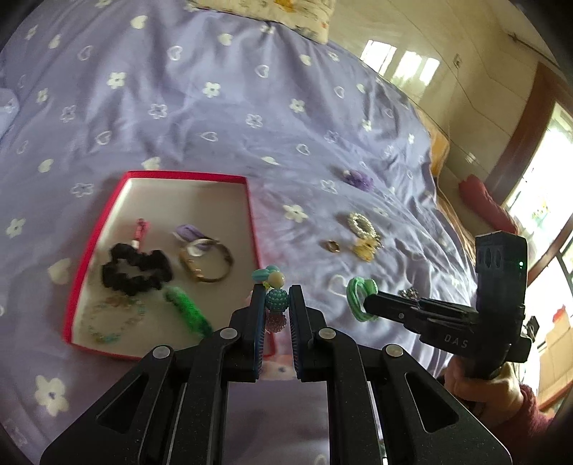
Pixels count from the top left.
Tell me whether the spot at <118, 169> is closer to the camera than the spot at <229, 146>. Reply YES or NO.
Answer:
YES
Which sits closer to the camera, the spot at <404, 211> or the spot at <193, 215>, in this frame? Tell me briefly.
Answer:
That's the spot at <193, 215>.
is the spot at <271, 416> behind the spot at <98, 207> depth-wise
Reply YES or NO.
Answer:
NO
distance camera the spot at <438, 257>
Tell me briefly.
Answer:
45 cm from the camera.
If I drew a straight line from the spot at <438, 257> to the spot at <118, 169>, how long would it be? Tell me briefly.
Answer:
The distance is about 74 cm.
